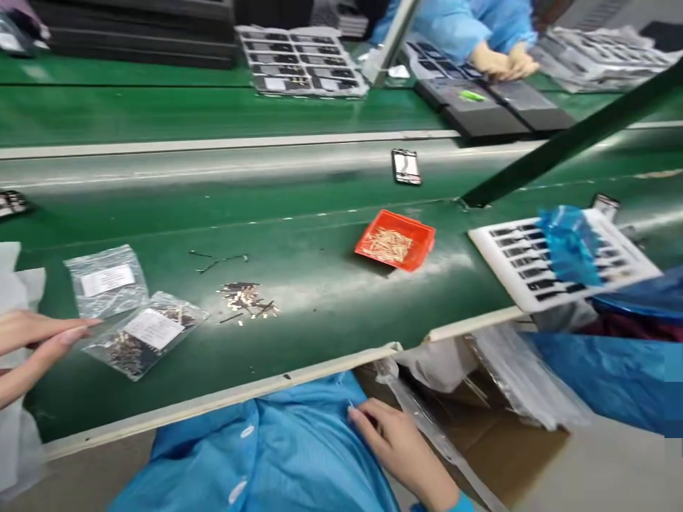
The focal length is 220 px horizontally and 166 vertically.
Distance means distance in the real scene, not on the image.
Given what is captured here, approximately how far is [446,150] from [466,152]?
7.6 cm

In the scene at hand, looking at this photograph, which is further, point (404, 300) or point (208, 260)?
point (404, 300)

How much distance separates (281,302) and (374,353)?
0.671 ft

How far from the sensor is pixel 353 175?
0.597 metres

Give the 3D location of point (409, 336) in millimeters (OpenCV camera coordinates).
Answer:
(126, 204, 451)

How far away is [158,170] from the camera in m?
0.459

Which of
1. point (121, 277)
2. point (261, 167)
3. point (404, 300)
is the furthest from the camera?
point (261, 167)

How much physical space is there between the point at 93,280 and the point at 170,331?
0.585 ft

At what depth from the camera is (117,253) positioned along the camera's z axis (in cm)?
33.1

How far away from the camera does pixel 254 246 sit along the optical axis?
0.420 meters

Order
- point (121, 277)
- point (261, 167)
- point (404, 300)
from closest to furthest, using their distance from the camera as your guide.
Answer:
1. point (121, 277)
2. point (404, 300)
3. point (261, 167)

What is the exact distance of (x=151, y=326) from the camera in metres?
0.298

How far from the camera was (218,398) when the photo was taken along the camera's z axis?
1.017 feet

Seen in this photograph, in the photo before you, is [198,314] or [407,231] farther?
[407,231]

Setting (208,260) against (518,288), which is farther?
(518,288)

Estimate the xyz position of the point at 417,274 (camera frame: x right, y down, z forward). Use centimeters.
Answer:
(15.8, 5.3, 50.8)

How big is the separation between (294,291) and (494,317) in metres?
0.425

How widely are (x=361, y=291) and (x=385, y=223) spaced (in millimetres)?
210

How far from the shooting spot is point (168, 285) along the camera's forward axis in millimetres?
343

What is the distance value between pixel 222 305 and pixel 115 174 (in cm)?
47.6

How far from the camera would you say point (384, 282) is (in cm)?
48.1

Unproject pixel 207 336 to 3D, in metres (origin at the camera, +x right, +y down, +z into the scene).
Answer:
(-0.219, 0.177, 0.333)

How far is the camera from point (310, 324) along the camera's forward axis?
1.299 feet
